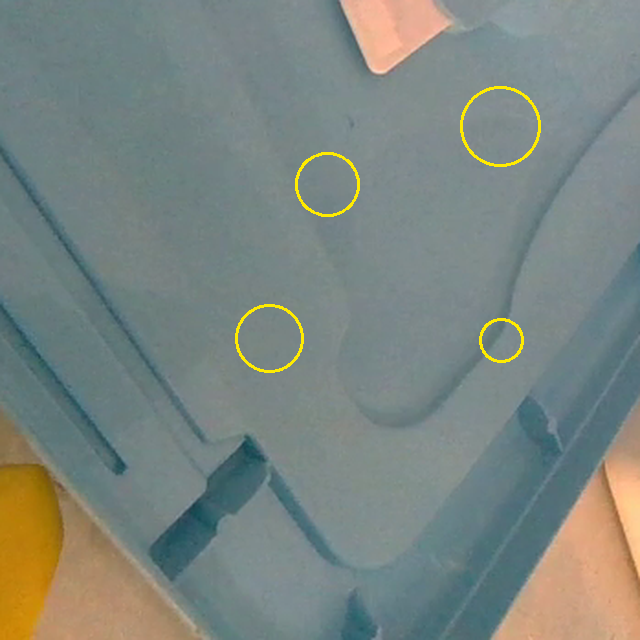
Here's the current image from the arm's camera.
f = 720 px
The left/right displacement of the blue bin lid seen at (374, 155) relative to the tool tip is 0.6 cm left.
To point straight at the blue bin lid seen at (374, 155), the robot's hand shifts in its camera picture up.
